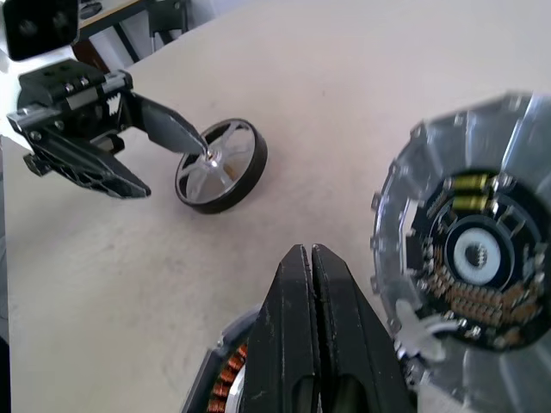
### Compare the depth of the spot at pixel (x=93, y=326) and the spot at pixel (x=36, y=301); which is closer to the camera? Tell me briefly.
It's the spot at pixel (x=93, y=326).

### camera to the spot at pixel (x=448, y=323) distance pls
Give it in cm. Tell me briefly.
I'd say 10 centimeters.

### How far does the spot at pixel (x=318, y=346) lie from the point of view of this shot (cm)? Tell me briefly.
It's 7 centimeters away.

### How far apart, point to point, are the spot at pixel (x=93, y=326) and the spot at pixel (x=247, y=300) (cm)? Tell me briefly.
My estimate is 11 centimeters.

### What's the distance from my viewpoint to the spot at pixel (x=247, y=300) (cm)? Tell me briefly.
19 centimeters from the camera.

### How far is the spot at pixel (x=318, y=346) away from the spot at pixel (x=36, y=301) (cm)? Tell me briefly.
That's roughly 27 centimeters.

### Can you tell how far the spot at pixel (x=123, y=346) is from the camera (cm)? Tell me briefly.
Its depth is about 20 centimeters.

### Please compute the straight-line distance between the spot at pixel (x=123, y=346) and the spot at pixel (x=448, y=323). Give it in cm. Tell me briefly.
They're about 18 centimeters apart.

